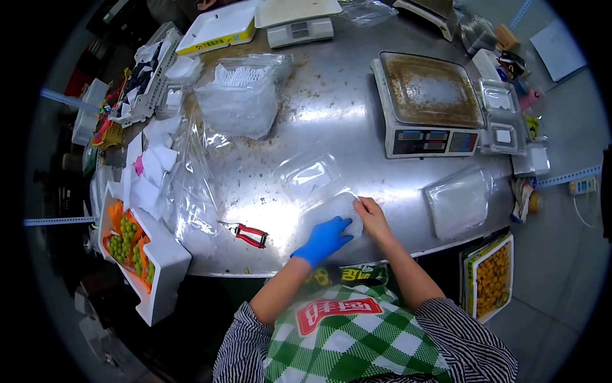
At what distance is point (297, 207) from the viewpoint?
541 mm

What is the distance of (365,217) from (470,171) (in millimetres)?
418

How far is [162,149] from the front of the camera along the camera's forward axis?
55.2 cm

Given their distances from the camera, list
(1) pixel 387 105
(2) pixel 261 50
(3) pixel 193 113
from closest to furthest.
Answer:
(1) pixel 387 105 → (3) pixel 193 113 → (2) pixel 261 50

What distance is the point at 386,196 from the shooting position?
53.5 cm

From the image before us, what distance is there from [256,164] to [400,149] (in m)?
0.42

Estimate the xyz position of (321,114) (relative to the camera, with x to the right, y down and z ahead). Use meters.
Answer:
(0.005, -0.236, 0.551)

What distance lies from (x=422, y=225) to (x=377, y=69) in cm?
47.9

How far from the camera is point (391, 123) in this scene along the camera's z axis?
1.491ft

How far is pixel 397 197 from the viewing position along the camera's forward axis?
0.53 m

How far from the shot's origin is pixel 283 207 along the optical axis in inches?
21.47

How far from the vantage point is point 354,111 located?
54.8cm

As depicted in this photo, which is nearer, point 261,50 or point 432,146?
point 432,146

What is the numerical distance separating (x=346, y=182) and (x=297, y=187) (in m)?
0.14

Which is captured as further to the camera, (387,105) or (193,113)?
(193,113)

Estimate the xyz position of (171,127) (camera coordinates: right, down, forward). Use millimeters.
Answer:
(-594, -264, 581)

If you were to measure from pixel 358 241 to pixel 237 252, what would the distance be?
0.37 m

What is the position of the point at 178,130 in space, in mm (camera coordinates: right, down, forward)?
(-541, -243, 578)

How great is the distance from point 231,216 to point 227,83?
39.4cm

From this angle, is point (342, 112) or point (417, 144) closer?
point (417, 144)

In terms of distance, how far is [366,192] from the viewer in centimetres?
53.7

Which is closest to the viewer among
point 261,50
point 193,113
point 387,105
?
point 387,105

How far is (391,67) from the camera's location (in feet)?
1.44
